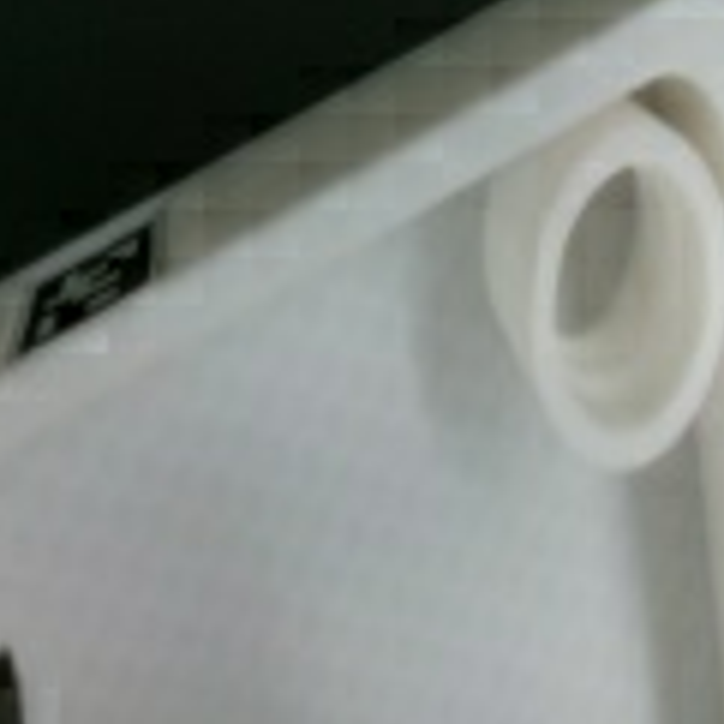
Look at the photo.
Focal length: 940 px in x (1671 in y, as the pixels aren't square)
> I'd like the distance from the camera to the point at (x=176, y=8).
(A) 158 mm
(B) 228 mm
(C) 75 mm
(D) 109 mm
A
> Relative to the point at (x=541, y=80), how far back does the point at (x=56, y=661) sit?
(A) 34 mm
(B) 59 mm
A
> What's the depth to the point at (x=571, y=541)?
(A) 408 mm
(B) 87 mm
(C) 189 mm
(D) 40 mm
C
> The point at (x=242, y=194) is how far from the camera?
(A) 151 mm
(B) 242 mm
A
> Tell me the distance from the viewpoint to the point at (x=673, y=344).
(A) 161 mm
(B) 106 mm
A
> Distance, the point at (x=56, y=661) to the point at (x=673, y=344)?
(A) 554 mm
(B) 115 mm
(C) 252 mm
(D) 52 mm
B
